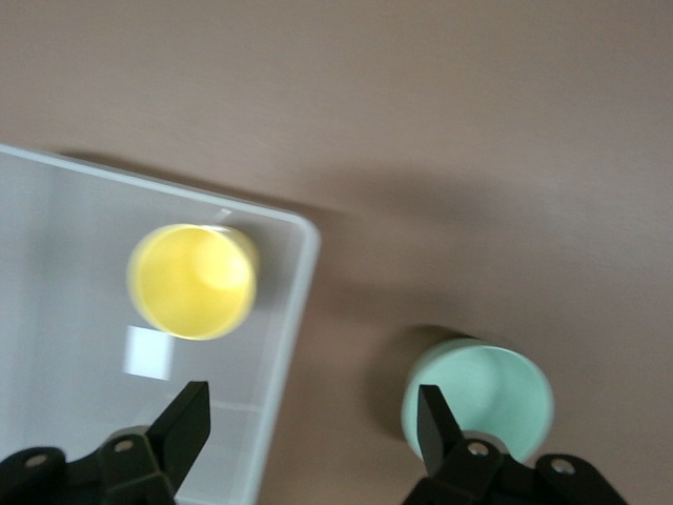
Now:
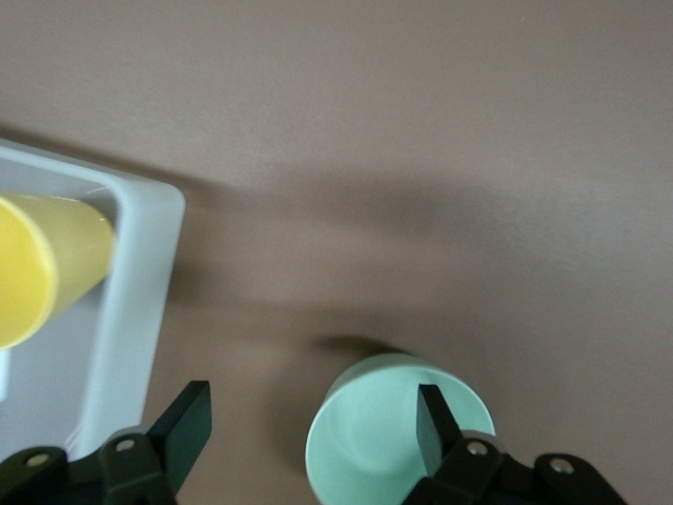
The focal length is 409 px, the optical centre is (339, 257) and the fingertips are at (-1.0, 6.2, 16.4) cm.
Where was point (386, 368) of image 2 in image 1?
[457, 351]
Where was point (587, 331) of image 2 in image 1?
[619, 319]
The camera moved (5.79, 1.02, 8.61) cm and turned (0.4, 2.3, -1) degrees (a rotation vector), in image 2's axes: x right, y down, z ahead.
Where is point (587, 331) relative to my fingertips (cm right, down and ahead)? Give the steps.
Same point in image 1: (619, 319)
Lens distortion: small
With the camera's turn undone = (619, 319) rotated by (-0.4, -2.3, 1) degrees = (595, 325)
Disparity in x = 595 - 587 = 8 px, too small to triangulate
Estimated depth ≈ 29.2 cm
Right of the camera ≈ 17.9 cm
Down from the camera ≈ 5.4 cm
From the fingertips = (right, down, depth) - fingertips = (17.9, 5.4, 29.2) - (-1.0, 6.2, 16.4) = (18.9, -0.8, 12.8) cm
Between the fingers? no
